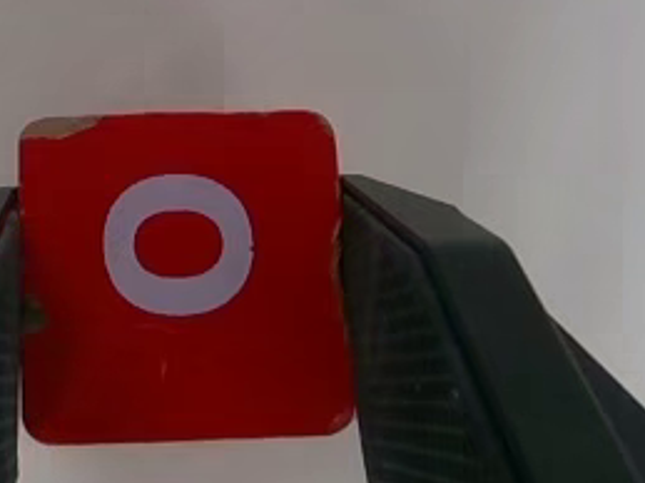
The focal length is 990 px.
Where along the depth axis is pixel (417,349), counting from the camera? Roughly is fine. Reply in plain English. The range from the camera to pixel (417,349) is 0.08 meters.
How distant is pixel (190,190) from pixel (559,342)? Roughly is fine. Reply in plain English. The segment joining pixel (559,342) and pixel (190,190) has a length of 0.04 meters.
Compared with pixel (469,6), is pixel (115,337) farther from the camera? no
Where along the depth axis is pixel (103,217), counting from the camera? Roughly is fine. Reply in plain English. Pixel (103,217) is at a depth of 0.09 meters.
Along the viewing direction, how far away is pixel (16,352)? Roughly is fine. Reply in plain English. Seen from the camera, pixel (16,352) lies at a depth of 0.08 meters.
